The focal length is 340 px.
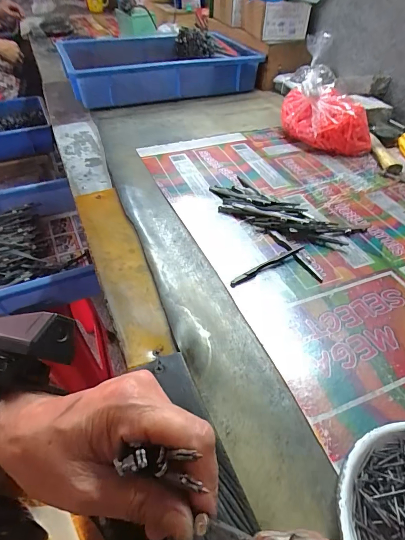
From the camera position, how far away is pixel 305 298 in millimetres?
347

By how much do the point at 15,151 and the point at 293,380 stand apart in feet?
3.055

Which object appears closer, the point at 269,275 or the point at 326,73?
the point at 269,275

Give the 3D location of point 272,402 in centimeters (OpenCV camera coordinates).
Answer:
(5.5, 10.5, 26.5)

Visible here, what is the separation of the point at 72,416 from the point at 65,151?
52.2cm

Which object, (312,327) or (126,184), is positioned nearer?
(312,327)

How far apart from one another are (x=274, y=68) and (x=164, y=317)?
718 millimetres

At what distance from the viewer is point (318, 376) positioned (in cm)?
28.2

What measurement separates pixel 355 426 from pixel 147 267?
244mm

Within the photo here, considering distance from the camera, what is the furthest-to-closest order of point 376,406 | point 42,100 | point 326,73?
point 42,100 → point 326,73 → point 376,406

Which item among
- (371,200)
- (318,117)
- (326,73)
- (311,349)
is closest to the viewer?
(311,349)

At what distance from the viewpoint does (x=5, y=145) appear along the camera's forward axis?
0.886 m

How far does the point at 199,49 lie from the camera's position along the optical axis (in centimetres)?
77.5

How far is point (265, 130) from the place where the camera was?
63.9 centimetres

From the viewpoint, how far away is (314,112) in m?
0.565

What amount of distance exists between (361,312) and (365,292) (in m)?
0.030

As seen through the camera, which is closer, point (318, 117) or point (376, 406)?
point (376, 406)

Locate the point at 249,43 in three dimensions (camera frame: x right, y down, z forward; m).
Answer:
(0.118, -0.568, 0.838)

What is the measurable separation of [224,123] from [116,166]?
247 mm

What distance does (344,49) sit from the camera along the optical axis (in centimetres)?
73.5

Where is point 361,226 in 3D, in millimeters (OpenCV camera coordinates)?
(205, -56, 433)

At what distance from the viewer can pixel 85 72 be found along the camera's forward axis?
2.105 ft

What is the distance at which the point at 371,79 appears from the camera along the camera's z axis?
2.088 ft
